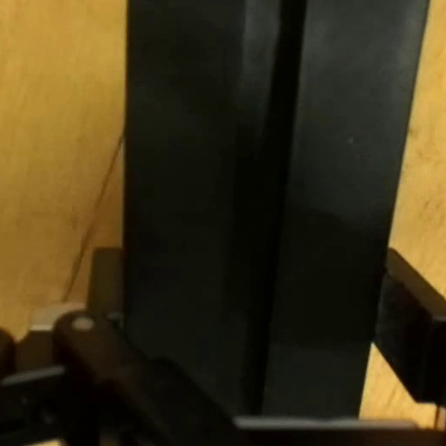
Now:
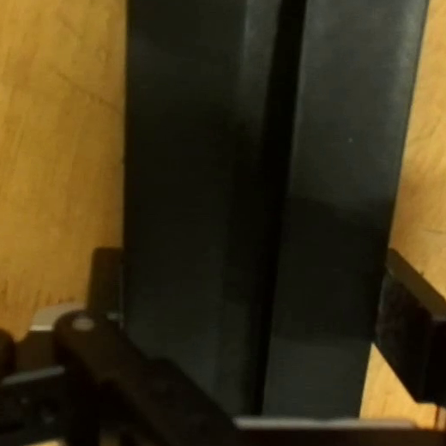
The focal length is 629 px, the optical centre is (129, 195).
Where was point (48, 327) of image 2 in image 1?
on the gripper
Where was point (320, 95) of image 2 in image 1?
moved
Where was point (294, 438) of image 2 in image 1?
on the gripper
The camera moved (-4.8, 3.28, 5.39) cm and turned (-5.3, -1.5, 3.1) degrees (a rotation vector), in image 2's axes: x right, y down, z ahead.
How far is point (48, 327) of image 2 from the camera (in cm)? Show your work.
In image 1: it moves with the camera, so can't triangulate
Depth by eye ~ 13.2 cm
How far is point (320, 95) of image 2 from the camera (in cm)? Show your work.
In image 1: it moved, so can't triangulate
Depth by eye ~ 13.7 cm
